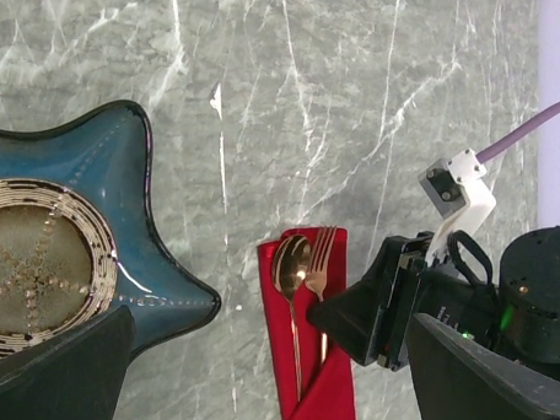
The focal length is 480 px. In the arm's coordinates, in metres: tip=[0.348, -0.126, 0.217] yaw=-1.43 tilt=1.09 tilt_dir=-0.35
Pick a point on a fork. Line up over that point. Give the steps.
Fork: pixel (326, 238)
Going straight down, the gripper lands at: (68, 293)
Offset right in the image: about 0.213 m
Offset up in the image: about 0.044 m
Image right, in the arm's axes = (cos(yaw), sin(yaw)) = (cos(-1.43), sin(-1.43)) = (0.140, -0.990)
Image up, in the arm's axes = (-sin(yaw), cos(yaw)) = (0.990, 0.140)
Move = offset right * image right + offset up * image up = 0.213 * (0.140, -0.990) + 0.044 * (0.990, 0.140) = (0.073, -0.205) m
Target = tip + move = (0.348, -0.126) + (0.073, -0.205) = (0.421, -0.331) m
Length of the move = sqrt(0.073^2 + (-0.205)^2) = 0.218 m
Already lined up (within 0.02 m)? 0.218 >= 0.02, so no
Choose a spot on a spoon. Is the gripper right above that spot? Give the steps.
Spoon: pixel (292, 257)
Going straight down, the gripper lands at: (68, 293)
Offset right in the image: about 0.173 m
Offset up in the image: about 0.027 m
Image right, in the arm's axes = (cos(yaw), sin(yaw)) = (cos(-1.43), sin(-1.43)) = (0.140, -0.990)
Image up, in the arm's axes = (-sin(yaw), cos(yaw)) = (0.990, 0.140)
Move = offset right * image right + offset up * image up = 0.173 * (0.140, -0.990) + 0.027 * (0.990, 0.140) = (0.051, -0.167) m
Target = tip + move = (0.348, -0.126) + (0.051, -0.167) = (0.399, -0.293) m
Length of the move = sqrt(0.051^2 + (-0.167)^2) = 0.175 m
Lined up (within 0.02 m)? 0.175 >= 0.02, so no
